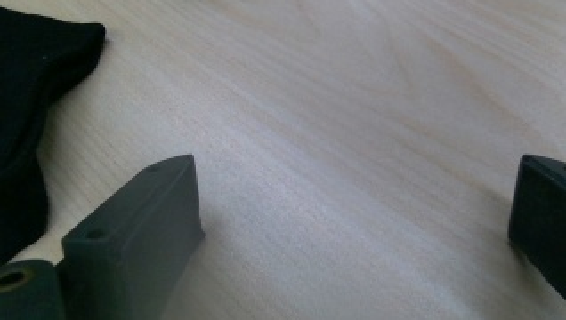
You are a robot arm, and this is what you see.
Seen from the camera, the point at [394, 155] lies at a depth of 10.9 cm.
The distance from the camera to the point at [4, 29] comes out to 14.1 cm.
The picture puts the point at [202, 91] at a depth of 12.6 cm.
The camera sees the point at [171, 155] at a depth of 11.6 cm.
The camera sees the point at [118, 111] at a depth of 12.6 cm.
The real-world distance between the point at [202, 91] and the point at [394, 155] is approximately 6.4 cm.
